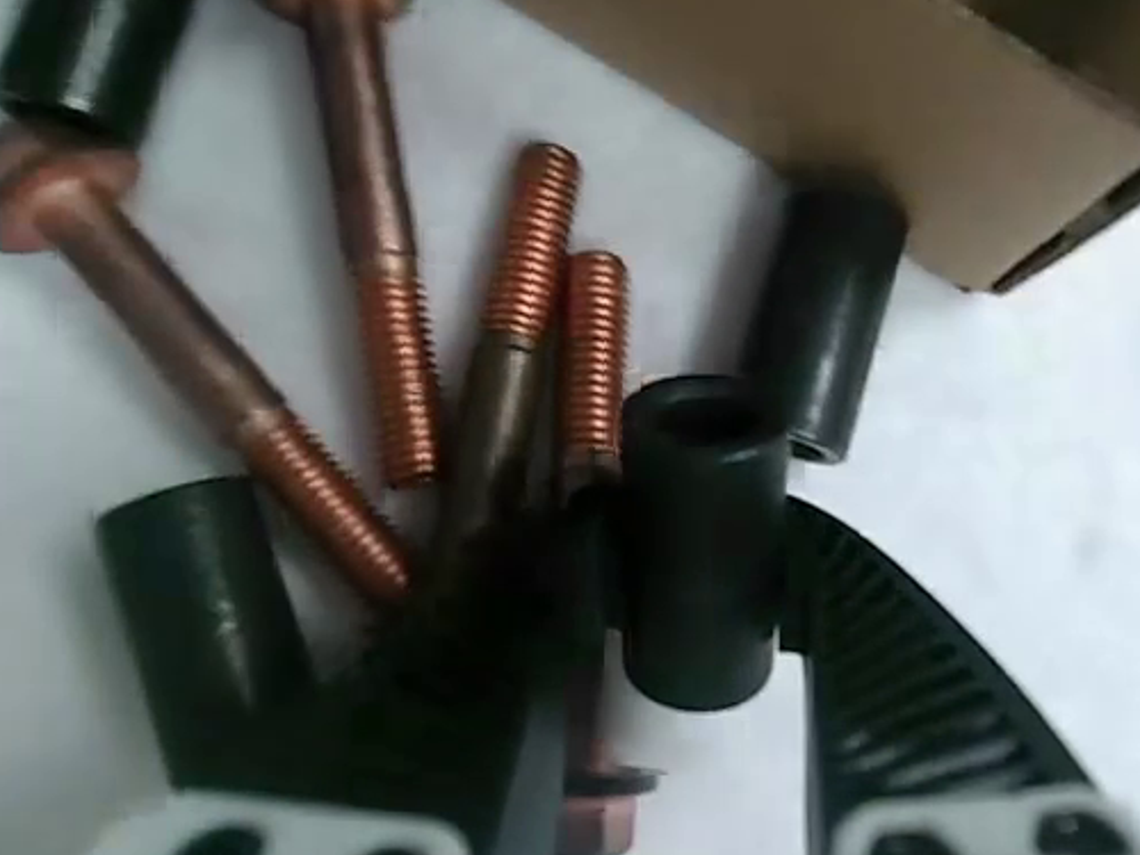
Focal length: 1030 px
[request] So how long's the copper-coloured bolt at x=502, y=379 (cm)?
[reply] It's about 5.3 cm long.
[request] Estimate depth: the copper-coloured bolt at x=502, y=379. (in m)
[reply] The camera is 0.133 m from the copper-coloured bolt at x=502, y=379.
